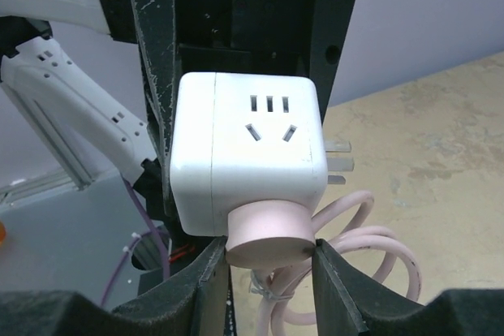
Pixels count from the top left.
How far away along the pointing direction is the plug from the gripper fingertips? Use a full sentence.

The remaining forward travel before the fingers are even with the plug is 0.8 cm.

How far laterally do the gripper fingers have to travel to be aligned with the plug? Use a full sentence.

To line the gripper up with the plug, it needs to move 0.8 cm to the left.

